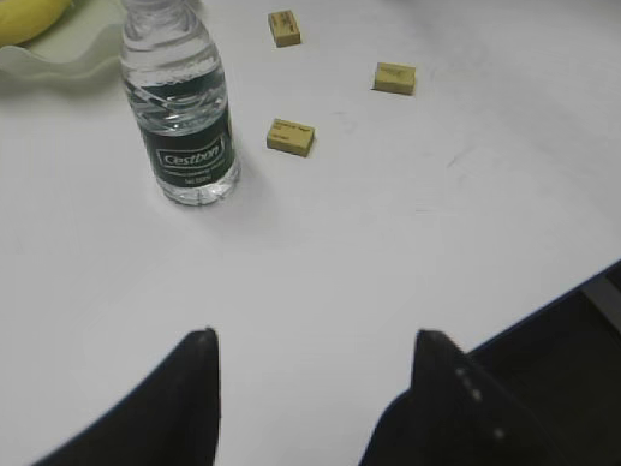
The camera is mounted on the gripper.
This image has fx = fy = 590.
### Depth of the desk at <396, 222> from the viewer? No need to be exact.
Maybe 41 centimetres.

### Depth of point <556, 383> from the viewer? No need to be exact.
Maybe 108 centimetres.

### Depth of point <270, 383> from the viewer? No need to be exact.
Maybe 35 centimetres.

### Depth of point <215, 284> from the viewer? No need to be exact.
Maybe 38 centimetres.

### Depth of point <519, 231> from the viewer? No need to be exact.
Maybe 40 centimetres.

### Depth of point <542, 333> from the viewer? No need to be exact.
Maybe 113 centimetres.

